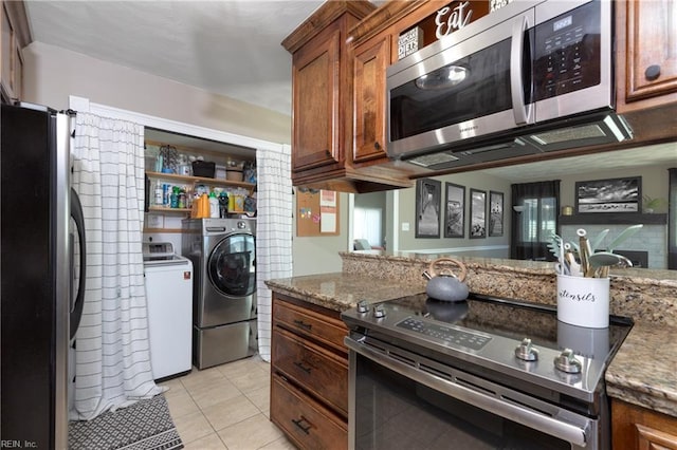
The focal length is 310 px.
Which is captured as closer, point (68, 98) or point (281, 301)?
point (281, 301)

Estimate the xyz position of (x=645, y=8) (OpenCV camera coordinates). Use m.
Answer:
(0.84, -0.59, 0.84)

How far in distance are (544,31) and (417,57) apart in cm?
48

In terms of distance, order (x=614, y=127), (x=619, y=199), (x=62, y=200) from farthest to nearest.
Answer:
1. (x=619, y=199)
2. (x=62, y=200)
3. (x=614, y=127)

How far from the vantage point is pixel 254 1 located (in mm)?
1697

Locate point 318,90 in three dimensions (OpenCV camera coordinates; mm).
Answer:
(-117, -808, 1845)

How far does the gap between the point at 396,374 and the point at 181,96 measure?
111 inches

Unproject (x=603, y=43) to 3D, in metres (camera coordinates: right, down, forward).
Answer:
(0.75, -0.51, 0.87)

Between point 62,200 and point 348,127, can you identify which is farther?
point 348,127

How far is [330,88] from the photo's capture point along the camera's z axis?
5.77ft

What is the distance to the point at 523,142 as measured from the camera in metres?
1.19

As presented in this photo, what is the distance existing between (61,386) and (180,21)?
2.02 metres

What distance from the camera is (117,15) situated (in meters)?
1.84

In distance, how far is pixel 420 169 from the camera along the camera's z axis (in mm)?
1828

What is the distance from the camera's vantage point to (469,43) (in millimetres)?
1146

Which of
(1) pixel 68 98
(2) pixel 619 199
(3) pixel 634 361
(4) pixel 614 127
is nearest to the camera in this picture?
(3) pixel 634 361

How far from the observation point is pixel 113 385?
2.27 m

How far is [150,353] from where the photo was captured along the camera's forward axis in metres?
2.50

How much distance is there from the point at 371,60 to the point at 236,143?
1.85 m

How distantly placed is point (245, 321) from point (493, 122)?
2861mm

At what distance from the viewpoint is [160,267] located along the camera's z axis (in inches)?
102

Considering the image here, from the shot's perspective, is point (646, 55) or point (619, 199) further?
point (619, 199)

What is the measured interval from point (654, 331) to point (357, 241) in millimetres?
3346
